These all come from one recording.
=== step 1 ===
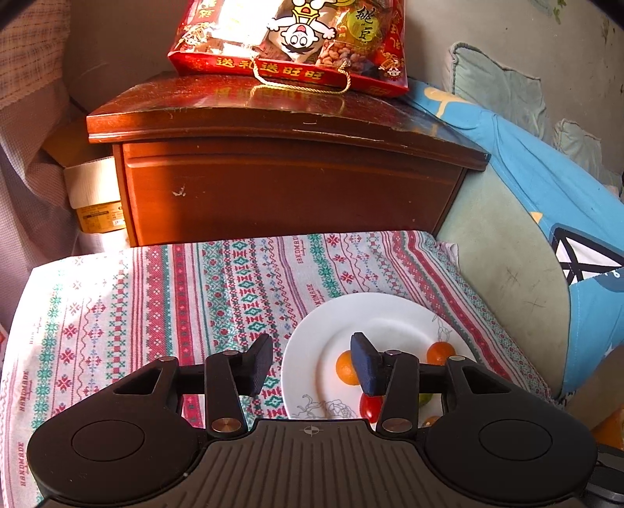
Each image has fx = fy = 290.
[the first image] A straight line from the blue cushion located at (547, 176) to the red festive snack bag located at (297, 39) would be 389 millimetres long.
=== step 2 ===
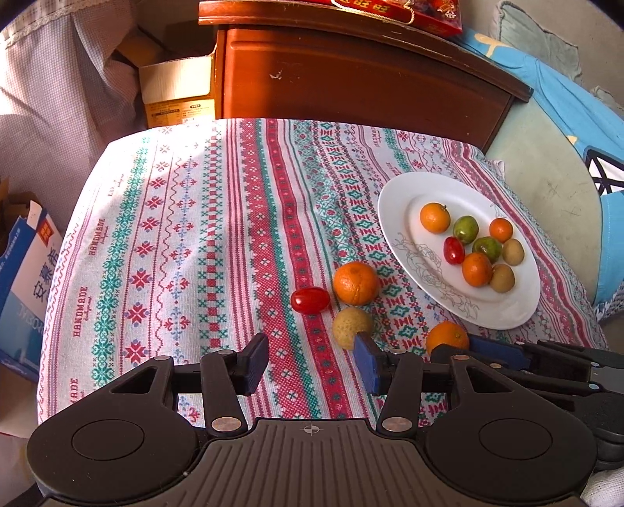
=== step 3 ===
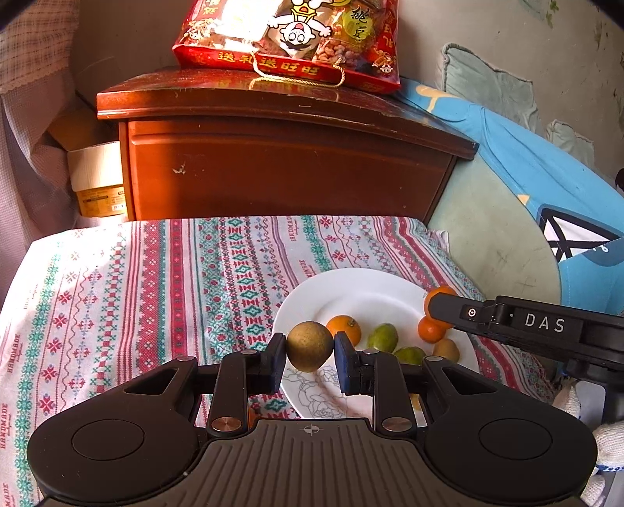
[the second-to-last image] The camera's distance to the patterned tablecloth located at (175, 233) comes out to 216 millimetres.
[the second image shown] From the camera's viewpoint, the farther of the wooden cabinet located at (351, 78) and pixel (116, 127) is pixel (116, 127).
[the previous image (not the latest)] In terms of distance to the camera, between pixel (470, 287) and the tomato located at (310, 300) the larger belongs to pixel (470, 287).
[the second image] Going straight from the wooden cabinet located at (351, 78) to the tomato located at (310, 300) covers 283 millimetres.
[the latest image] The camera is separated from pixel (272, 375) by 100 millimetres.
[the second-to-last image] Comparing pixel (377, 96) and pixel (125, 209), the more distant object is pixel (377, 96).
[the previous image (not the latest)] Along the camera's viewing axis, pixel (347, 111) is 343 millimetres out.
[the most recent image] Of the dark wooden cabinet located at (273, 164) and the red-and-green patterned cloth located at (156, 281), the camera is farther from the dark wooden cabinet.
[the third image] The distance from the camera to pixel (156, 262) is 269 millimetres.
